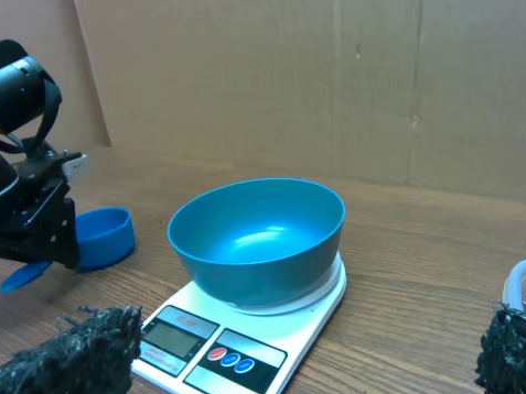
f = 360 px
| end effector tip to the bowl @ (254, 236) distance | 32.8 cm |
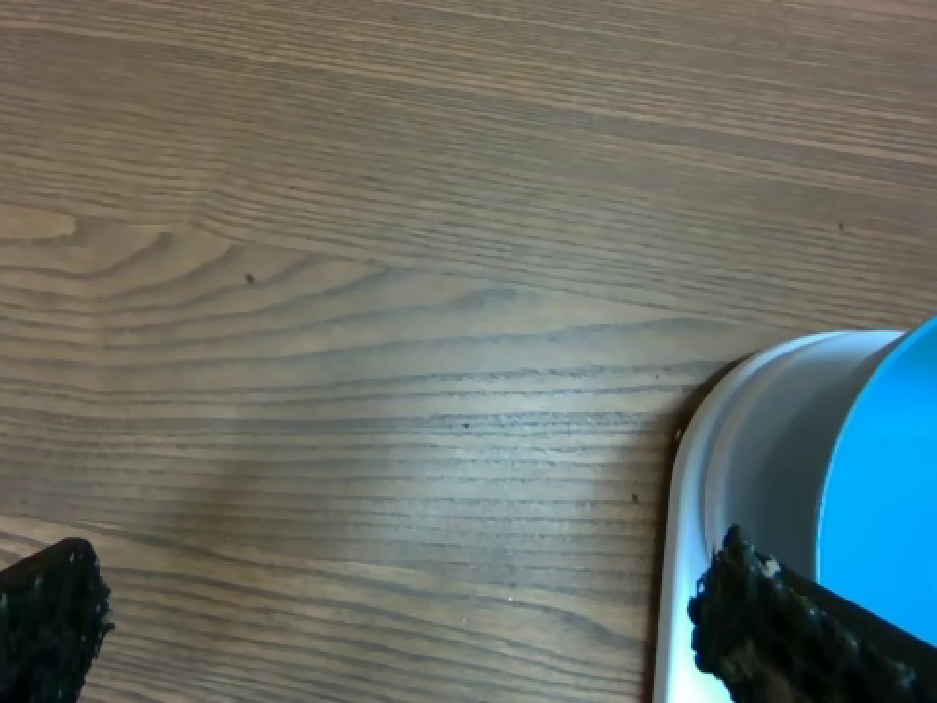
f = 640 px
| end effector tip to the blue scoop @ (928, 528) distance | 21.0 cm |
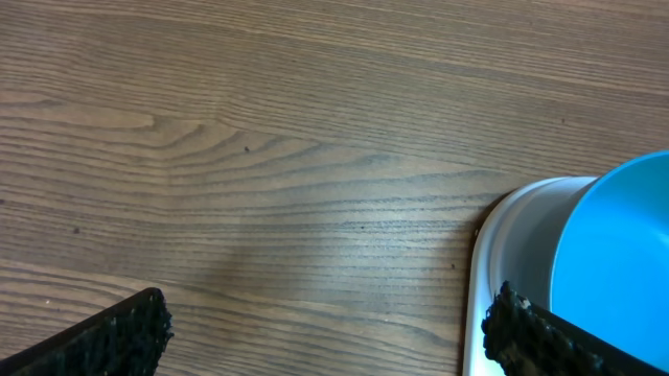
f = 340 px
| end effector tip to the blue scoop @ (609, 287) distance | 21.0 cm |
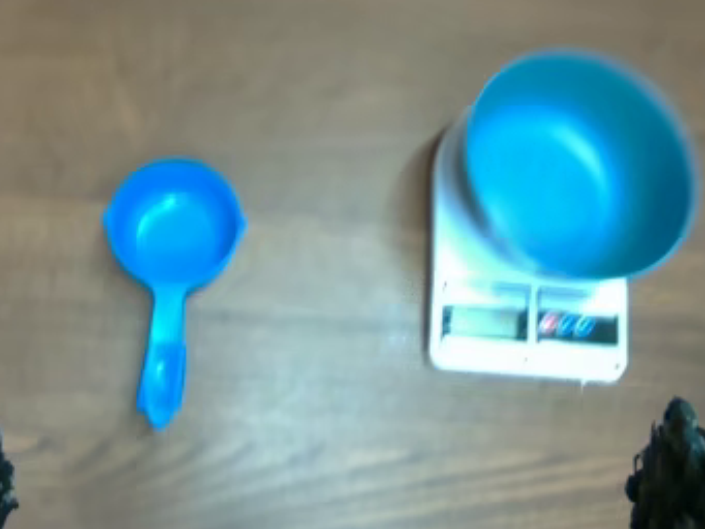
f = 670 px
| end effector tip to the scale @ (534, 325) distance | 43.5 cm |
